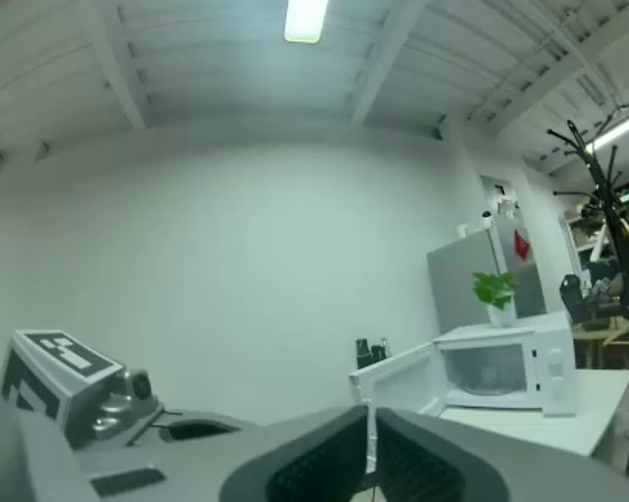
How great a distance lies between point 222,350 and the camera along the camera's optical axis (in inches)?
46.24

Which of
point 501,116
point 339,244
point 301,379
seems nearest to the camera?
point 301,379

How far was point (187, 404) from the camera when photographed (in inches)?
41.16

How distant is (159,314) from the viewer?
1.186 metres

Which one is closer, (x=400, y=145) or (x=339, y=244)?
(x=339, y=244)

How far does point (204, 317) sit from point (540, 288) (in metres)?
2.027

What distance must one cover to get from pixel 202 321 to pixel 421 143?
225.1cm

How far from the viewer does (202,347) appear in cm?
116.4

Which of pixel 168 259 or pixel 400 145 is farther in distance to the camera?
pixel 400 145

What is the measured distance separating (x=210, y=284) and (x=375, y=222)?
3.617 ft

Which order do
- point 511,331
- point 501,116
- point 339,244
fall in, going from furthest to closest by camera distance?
point 501,116 → point 339,244 → point 511,331

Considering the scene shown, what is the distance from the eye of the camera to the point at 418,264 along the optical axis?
1.531 m

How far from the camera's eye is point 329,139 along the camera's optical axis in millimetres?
1789

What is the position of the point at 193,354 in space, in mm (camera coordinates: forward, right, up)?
(1142, -662, -519)

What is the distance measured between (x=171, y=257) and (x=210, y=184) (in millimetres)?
515

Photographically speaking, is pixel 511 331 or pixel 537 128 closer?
pixel 511 331

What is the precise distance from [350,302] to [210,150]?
1400 millimetres

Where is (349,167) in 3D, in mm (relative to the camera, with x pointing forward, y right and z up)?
(1719, 240, 633)

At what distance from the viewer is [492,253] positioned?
0.987m

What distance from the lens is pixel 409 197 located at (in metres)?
1.718

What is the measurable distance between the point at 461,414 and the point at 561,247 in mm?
3233

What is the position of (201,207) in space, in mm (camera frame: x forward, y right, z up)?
(1438, -696, 276)

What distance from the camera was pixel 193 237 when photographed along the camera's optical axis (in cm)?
136.5
